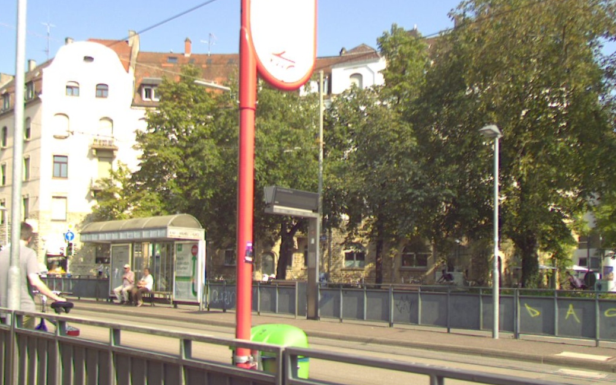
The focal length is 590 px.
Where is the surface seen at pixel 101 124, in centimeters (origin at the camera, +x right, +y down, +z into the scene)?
(-1780, -569, 5061)

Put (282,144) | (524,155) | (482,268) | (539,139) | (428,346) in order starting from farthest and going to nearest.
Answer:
(482,268)
(282,144)
(539,139)
(524,155)
(428,346)

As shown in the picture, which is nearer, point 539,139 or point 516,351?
point 516,351

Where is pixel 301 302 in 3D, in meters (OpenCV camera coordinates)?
(-0.17, 2.76, 15.21)

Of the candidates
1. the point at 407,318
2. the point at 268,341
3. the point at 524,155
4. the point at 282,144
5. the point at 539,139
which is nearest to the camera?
the point at 268,341

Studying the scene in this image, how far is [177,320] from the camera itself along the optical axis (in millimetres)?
15338

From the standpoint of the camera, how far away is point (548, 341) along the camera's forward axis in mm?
11415

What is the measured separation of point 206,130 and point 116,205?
553 inches

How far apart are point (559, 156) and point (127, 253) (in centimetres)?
1545

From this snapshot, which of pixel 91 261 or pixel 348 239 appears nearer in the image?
pixel 348 239

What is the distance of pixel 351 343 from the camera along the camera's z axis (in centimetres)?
1154

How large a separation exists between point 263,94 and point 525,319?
1001 centimetres

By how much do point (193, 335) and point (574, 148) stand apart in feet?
43.7

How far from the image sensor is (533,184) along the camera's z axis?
2141 cm

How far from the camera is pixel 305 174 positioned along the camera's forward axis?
27.8 metres

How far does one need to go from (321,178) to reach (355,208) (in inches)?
199

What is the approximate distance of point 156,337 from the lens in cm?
1218

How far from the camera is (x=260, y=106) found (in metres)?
2.94

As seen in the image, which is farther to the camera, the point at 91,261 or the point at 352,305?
the point at 91,261

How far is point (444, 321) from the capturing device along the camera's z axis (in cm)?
1259

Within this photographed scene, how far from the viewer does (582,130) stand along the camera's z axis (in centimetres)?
2357

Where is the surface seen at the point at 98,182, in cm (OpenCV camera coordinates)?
(-1792, -84, 4991)

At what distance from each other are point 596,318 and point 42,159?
46.8 metres
